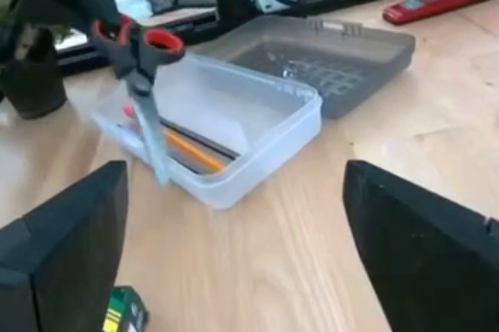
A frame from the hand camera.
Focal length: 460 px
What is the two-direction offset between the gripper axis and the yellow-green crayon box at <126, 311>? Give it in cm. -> Left by 5 cm, then down by 15 cm.
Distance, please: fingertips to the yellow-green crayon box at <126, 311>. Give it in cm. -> 18 cm.
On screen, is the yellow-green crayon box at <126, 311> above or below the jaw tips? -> Below.
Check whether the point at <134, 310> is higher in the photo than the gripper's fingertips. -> No.
